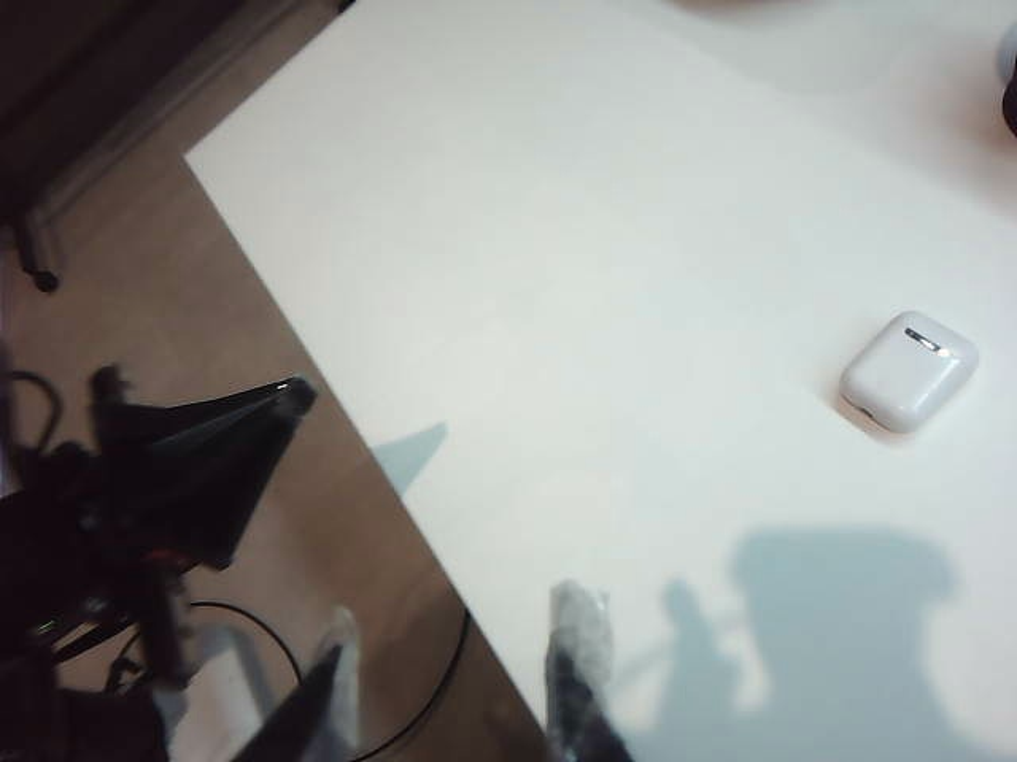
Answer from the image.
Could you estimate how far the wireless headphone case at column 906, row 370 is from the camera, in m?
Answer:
About 0.339 m from the camera.
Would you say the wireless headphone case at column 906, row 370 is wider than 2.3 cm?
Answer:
Yes.
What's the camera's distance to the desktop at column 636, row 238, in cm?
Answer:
It's 46.2 cm away.
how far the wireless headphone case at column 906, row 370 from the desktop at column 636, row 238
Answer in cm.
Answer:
Straight line: 18.3 cm.
